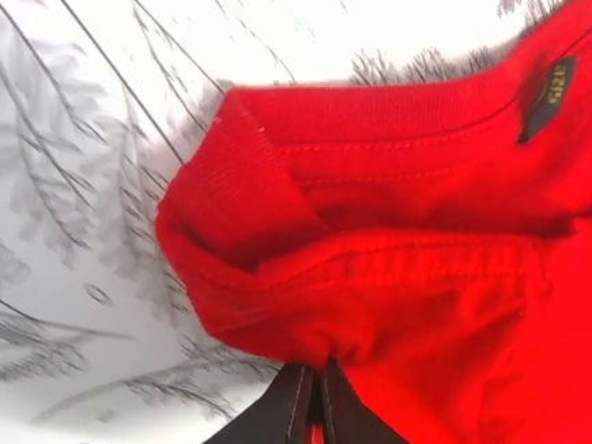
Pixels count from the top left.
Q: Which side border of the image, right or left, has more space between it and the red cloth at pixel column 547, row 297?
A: Left.
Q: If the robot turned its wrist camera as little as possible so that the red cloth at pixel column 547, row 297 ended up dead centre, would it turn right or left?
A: Right.
